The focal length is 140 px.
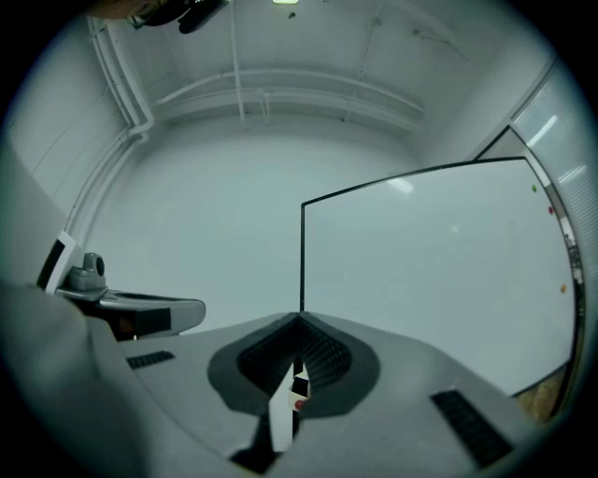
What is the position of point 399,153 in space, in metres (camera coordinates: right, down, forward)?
(1.406, -1.245, 1.572)

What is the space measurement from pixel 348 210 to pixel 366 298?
329 mm

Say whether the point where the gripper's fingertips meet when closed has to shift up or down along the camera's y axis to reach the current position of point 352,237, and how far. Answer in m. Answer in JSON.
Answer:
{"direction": "up", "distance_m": 0.066}

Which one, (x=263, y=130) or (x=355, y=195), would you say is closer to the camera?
(x=355, y=195)

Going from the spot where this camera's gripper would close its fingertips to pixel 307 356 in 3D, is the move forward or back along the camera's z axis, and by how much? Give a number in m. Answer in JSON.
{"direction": "back", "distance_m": 0.021}

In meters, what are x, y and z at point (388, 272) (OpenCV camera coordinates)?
(0.276, 0.098, 0.397)

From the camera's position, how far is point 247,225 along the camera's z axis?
35.93 inches

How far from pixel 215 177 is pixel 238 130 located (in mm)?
782

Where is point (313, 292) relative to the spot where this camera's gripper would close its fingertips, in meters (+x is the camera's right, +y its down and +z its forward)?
(0.056, 0.139, 0.399)

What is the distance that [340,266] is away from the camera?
486 millimetres

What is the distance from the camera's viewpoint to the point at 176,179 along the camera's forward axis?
1.016 metres

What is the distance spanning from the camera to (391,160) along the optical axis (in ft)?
4.777

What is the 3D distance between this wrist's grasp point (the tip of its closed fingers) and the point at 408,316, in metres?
0.425

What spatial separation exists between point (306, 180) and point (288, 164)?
0.240 metres

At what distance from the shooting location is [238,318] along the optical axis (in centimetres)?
71.2

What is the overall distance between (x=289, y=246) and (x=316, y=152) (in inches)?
40.43

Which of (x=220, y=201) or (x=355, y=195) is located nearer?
(x=355, y=195)

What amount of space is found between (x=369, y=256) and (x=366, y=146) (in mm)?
1729

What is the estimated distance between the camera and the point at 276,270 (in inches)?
32.48

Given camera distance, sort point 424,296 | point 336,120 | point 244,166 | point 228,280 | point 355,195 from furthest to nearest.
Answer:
point 336,120 → point 244,166 → point 228,280 → point 355,195 → point 424,296

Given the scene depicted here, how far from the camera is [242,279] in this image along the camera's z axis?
79.1 centimetres

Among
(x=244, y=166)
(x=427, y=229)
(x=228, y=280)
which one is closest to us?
(x=427, y=229)

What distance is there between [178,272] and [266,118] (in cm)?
178.4

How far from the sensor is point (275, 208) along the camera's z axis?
0.980 m

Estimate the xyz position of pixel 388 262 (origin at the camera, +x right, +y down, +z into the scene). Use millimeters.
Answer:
(280, 69, 405)

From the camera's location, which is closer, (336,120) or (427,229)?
(427,229)

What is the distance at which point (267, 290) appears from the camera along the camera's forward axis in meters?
0.779
